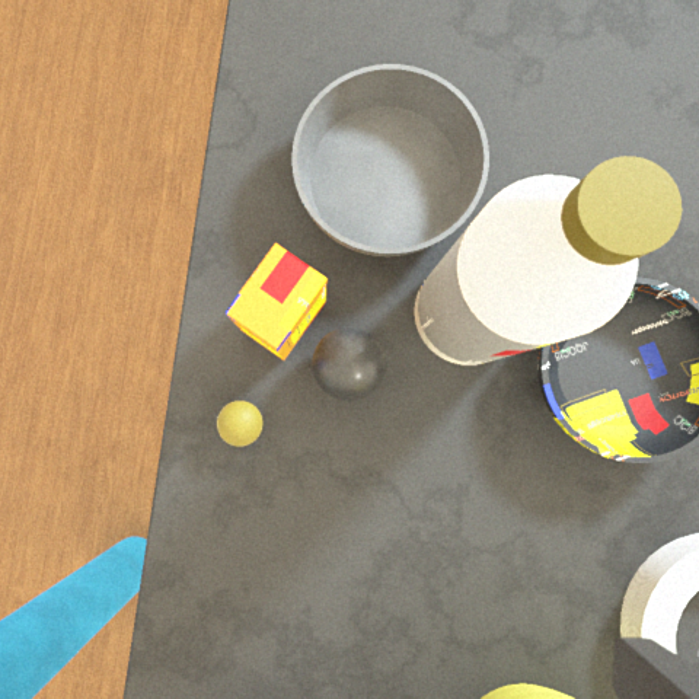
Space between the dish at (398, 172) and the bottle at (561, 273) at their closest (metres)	0.009 m
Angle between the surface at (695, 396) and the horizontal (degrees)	57 degrees
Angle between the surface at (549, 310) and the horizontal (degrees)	64 degrees
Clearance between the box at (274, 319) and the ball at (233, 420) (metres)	0.032 m
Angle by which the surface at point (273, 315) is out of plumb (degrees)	90 degrees
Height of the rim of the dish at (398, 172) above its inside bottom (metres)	0.031 m
